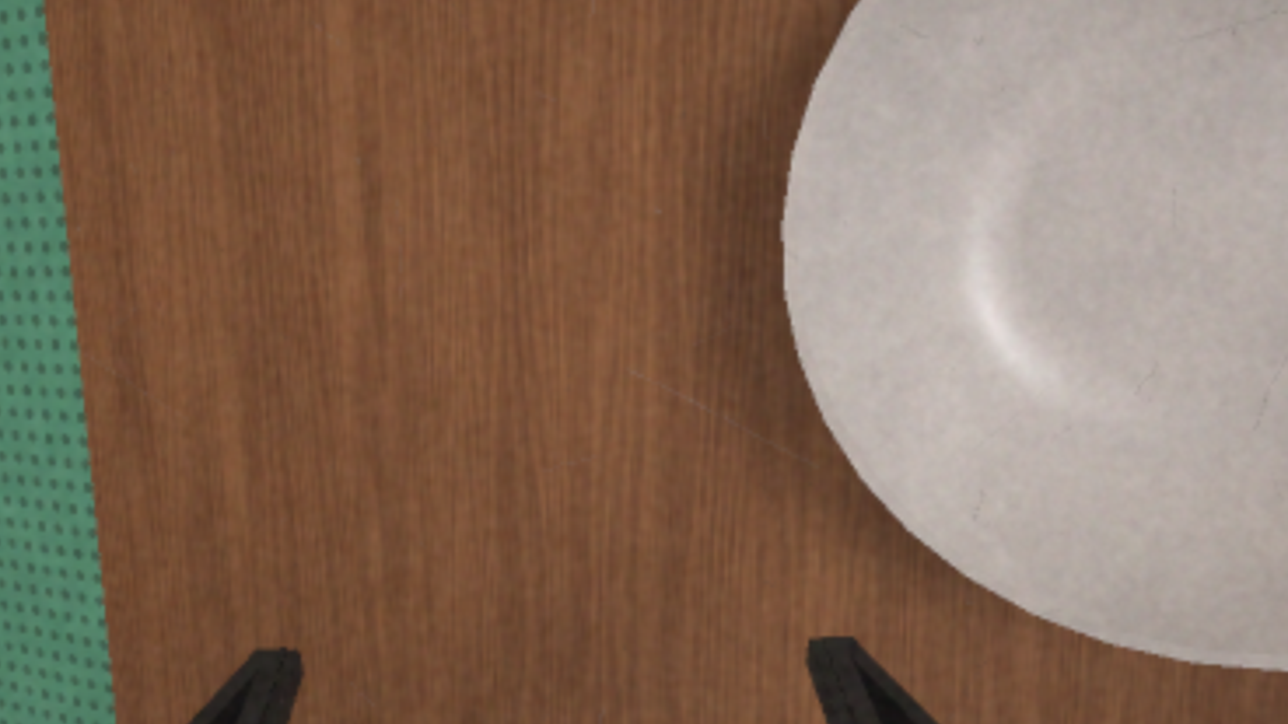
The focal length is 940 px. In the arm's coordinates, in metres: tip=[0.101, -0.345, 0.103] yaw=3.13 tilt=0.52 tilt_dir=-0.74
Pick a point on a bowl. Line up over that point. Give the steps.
Bowl: pixel (1160, 211)
Going straight down, the gripper lands at: (721, 476)
Offset right in the picture ≈ 0.099 m
Offset up in the picture ≈ 0.069 m
Picture right, in the arm's axes = (cos(yaw), sin(yaw)) = (cos(3.13), sin(3.13)) = (-1.000, 0.012)
Picture up, in the arm's axes = (-sin(yaw), cos(yaw)) = (-0.012, -1.000)
Move = offset right × picture right + offset up × picture up = 0.099 × (-1.000, 0.012) + 0.069 × (-0.012, -1.000) = (-0.100, -0.068) m
Goal = tip + move = (0.101, -0.345) + (-0.100, -0.068) = (0.001, -0.413) m
Length of the move = √((-0.100)² + (-0.068)²) = 0.121 m
Lined up to begin with (within 0.02 m)? 0.121 ≥ 0.02, so no
